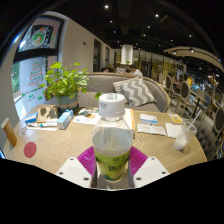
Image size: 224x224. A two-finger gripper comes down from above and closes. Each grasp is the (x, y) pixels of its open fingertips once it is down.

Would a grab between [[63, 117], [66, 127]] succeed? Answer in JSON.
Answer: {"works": false, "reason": "blocked"}

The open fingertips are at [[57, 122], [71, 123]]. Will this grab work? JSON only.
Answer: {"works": true}

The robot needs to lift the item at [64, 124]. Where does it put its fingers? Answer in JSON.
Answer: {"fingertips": [[56, 124], [72, 121]]}

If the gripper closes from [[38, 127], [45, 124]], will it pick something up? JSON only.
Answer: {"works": true}

